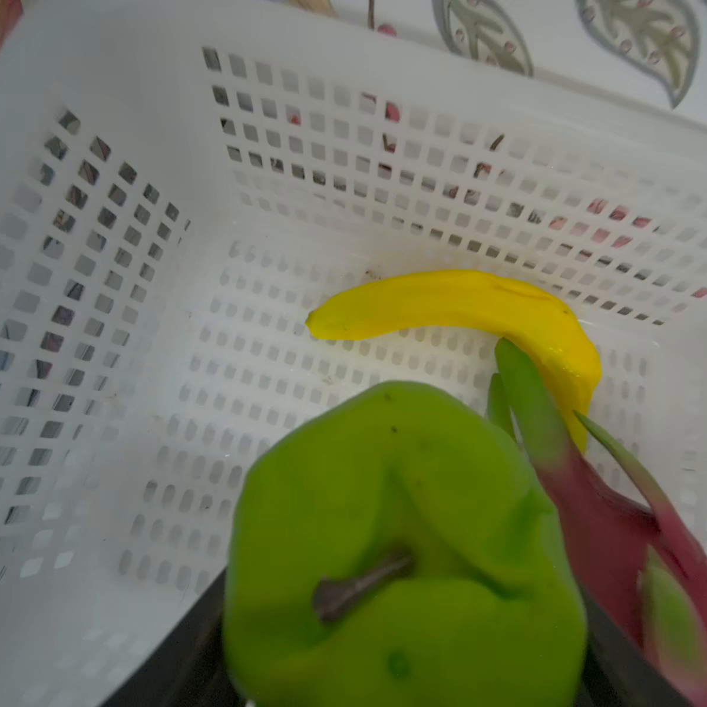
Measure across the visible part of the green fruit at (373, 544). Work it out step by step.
Real size ≈ 5.6 cm
Opposite edges: (231, 544), (563, 544)
Size in the image = 563 − 231 = 332 px
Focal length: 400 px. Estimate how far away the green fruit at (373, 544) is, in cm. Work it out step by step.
Distance from the camera = focal length × real size ÷ size in the image = 400 × 5.6 ÷ 332 = 6.7 cm
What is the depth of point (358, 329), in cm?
19.7
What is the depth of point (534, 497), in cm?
7.0
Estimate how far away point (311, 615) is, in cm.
6.0
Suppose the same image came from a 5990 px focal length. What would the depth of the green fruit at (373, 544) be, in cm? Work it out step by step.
Distance from the camera = focal length × real size ÷ size in the image = 5990 × 5.6 ÷ 332 = 101.0 cm
